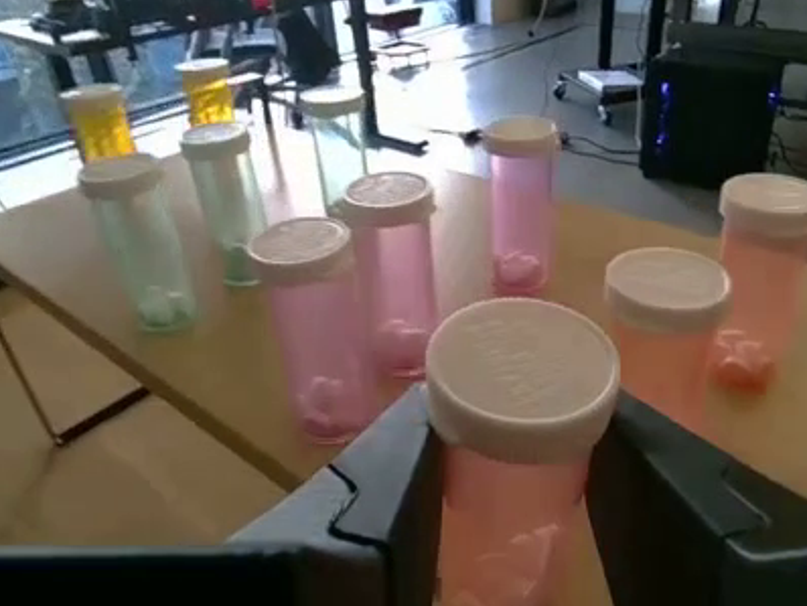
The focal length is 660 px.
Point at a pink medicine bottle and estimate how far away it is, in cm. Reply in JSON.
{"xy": [386, 211], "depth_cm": 17.9}
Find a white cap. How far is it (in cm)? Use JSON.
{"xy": [520, 361], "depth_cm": 8.9}
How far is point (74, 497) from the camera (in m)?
0.37
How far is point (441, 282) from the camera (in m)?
0.27
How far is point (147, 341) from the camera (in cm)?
24.0
